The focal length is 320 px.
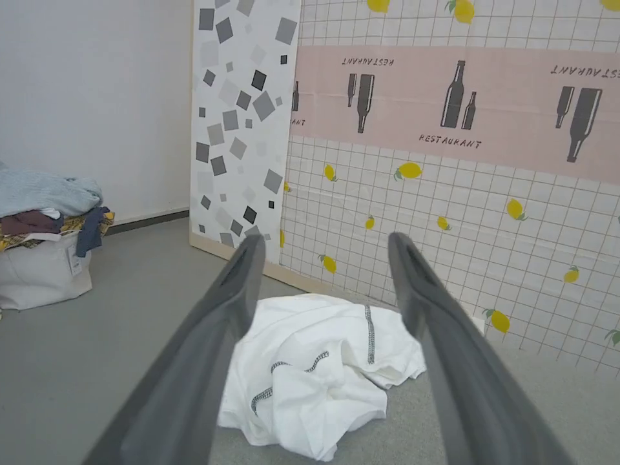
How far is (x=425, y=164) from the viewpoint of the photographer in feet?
3.176

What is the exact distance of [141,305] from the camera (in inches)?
45.02

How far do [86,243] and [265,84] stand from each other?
2.824 feet

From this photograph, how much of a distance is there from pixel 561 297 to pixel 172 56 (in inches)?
77.18

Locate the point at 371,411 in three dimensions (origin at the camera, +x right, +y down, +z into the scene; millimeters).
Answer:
(68, 198, 353)

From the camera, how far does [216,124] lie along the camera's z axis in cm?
133.4

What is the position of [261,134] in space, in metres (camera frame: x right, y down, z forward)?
(-0.193, -0.390, 1.232)

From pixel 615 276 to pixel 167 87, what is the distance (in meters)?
1.991

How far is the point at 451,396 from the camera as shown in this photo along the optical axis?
62mm

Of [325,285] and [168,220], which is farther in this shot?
[168,220]

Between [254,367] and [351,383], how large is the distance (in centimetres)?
11.1

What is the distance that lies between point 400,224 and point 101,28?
1506 mm

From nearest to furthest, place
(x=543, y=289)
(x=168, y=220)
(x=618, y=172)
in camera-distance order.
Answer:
(x=618, y=172)
(x=543, y=289)
(x=168, y=220)

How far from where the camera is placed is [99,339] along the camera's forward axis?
37.91 inches

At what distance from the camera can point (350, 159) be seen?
3.560ft

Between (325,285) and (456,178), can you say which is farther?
(325,285)

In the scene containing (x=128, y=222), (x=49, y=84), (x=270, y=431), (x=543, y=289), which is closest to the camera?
(x=270, y=431)

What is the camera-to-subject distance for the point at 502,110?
835 millimetres

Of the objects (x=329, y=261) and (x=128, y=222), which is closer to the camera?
(x=329, y=261)

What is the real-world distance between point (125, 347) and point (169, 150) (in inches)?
46.79

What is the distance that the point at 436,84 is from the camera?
0.897m

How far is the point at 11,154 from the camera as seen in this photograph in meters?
1.196

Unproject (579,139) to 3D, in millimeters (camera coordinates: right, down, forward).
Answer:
(687, -236, 768)
